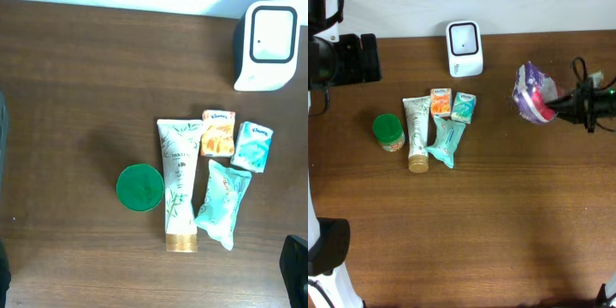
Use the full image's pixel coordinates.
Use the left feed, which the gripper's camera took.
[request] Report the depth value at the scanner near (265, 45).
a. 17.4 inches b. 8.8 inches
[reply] a
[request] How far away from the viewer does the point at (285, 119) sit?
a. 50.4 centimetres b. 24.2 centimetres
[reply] a
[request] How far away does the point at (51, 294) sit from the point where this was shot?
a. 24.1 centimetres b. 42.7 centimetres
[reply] b
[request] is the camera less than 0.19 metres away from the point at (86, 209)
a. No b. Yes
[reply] a
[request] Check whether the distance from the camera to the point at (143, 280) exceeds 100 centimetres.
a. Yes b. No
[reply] b
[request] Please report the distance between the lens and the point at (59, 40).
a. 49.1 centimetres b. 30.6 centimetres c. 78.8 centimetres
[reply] a
